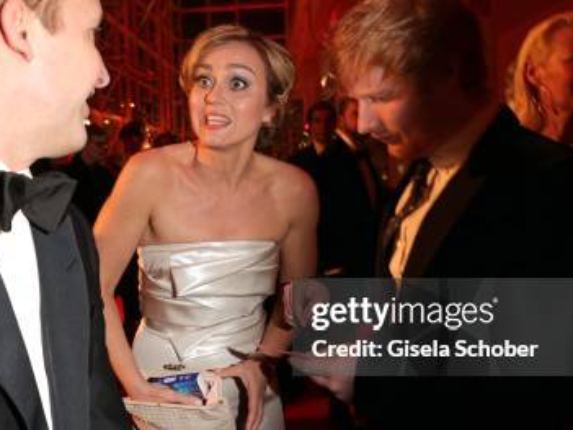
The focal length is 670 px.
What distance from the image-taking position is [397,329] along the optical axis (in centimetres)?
137

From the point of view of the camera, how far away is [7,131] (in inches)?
34.8

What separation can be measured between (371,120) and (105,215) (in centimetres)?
99

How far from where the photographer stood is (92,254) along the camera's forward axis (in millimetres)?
1124

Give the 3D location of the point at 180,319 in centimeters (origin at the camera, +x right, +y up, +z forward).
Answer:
(-33, -33, 207)

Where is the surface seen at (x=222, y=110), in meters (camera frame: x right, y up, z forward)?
(-0.19, 0.31, 1.99)

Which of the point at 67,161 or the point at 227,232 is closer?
the point at 227,232

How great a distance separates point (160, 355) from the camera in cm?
206

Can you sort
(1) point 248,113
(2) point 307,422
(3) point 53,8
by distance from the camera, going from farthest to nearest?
(2) point 307,422 → (1) point 248,113 → (3) point 53,8

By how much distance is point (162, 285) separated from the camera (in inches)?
81.7

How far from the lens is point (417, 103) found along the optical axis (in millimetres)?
1357

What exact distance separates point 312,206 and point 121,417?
1.22 metres

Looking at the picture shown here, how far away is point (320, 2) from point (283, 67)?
12105mm

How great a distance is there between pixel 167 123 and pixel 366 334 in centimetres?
2169

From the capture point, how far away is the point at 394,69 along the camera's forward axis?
52.7 inches

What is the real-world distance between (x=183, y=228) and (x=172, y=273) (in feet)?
0.48

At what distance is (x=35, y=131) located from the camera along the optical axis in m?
0.91

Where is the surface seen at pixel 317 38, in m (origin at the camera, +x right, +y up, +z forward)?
(0.69, 4.08, 15.67)

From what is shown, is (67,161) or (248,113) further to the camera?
(67,161)

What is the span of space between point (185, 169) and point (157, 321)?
19.5 inches

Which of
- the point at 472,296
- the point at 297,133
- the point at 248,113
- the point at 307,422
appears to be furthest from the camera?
the point at 297,133

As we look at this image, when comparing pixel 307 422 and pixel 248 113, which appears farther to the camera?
pixel 307 422

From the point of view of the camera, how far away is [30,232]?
3.17ft
